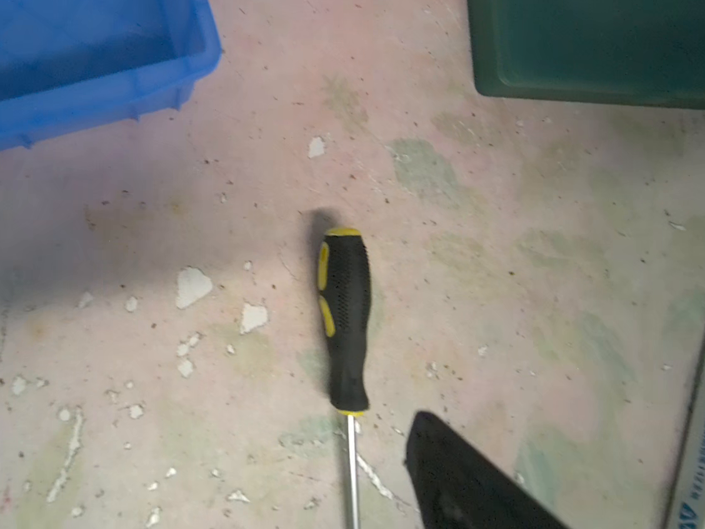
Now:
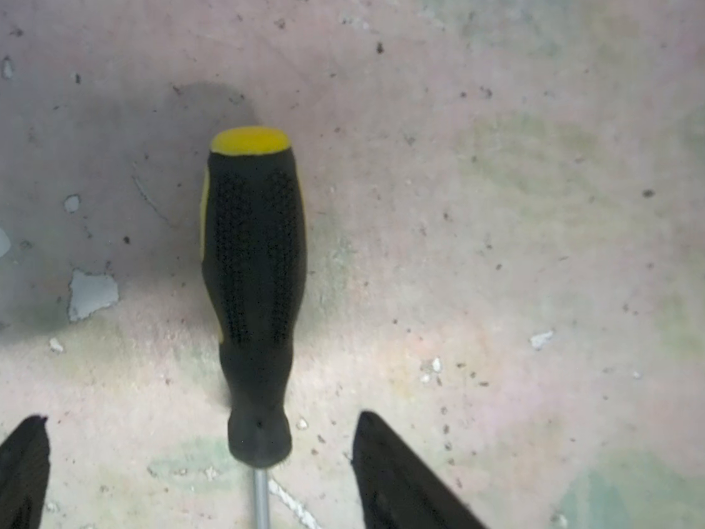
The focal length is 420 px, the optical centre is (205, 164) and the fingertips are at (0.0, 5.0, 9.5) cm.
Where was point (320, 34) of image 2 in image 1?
[362, 193]
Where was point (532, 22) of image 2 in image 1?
[446, 195]
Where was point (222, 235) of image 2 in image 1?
[335, 275]
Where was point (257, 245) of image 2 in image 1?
[350, 277]
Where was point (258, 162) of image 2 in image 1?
[351, 238]
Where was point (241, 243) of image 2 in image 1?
[343, 276]
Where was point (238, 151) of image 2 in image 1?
[341, 234]
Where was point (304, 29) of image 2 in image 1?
[355, 191]
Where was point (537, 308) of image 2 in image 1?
[477, 332]
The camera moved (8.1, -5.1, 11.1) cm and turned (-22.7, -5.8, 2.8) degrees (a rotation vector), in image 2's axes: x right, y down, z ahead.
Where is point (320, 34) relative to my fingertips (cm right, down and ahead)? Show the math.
Match in image 1: (362, 193)
Lens distortion: small
With the camera's turn undone = (362, 193) rotated by (22.7, 5.8, -2.8) degrees = (421, 9)
Parallax in x = 421 - 320 = 101 px
Pixels from centre = 421 - 205 = 216 px
Depth = (focal length * move right - pixels from centre * move ahead) / parallax = (420 * 8.1 - 216 * 11.1) / 101 = (3402 - 2397.6) / 101 = 1004.4 / 101 = 9.9 cm
Right of the camera ~ 2.7 cm
Down from the camera ~ -2.9 cm
Offset = (right, down, depth) - fingertips = (2.7, -2.9, 9.9) - (0.0, 5.0, 9.5) = (2.7, -7.9, 0.4) cm
Would the fingertips close on that exact spot? no
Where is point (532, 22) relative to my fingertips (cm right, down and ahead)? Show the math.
Match in image 1: (446, 195)
Lens distortion: small, but non-square pixels can throw off triangulation
Depth ~ 10.0 cm
Right of the camera ~ 7.8 cm
Down from the camera ~ -3.2 cm
Offset = (right, down, depth) - fingertips = (7.8, -3.2, 10.0) - (0.0, 5.0, 9.5) = (7.8, -8.2, 0.5) cm
Would the fingertips close on that exact spot? no
